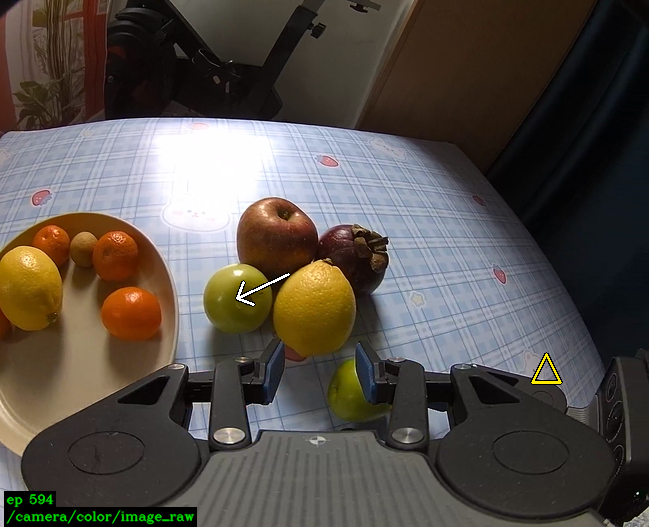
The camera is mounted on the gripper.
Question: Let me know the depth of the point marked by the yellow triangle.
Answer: ~11.2 in

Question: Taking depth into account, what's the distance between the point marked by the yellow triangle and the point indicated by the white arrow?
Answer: ~14.2 in

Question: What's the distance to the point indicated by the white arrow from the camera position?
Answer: ~7.2 in

